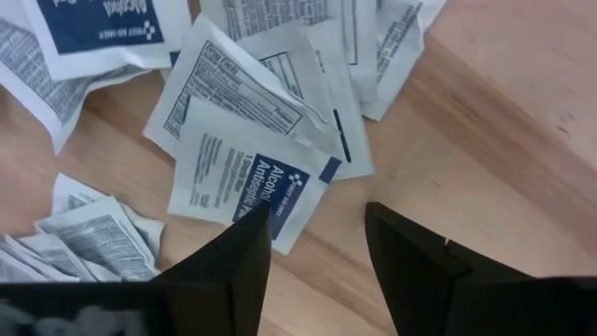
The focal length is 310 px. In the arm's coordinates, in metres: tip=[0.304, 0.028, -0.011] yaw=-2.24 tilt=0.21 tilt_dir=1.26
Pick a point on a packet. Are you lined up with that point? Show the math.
Packet: pixel (245, 180)
Spot straight below the gripper: (326, 213)
Gap right in the picture: about -0.029 m
Gap up in the picture: about 0.013 m
Picture right, in the arm's axes = (cos(yaw), sin(yaw)) = (cos(-2.24), sin(-2.24)) = (-0.620, -0.784)
Picture up, in the arm's axes = (-sin(yaw), cos(yaw)) = (0.784, -0.620)
Move = gap right * picture right + gap up * picture up = -0.029 * (-0.620, -0.784) + 0.013 * (0.784, -0.620) = (0.028, 0.015) m
New position = tip + move = (0.304, 0.028) + (0.028, 0.015) = (0.332, 0.043) m
Length of the move = sqrt(0.028^2 + 0.015^2) = 0.032 m
Lined up (within 0.02 m)? 0.032 >= 0.02, so no
